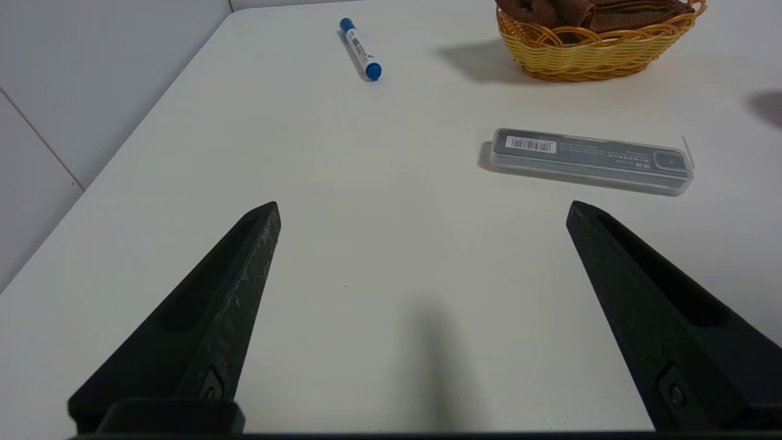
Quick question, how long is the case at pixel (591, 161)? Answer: Approximately 5.1 inches.
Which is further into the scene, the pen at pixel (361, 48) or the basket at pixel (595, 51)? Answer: My answer is the pen.
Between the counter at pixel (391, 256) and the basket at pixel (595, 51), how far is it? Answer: Approximately 10.2 inches.
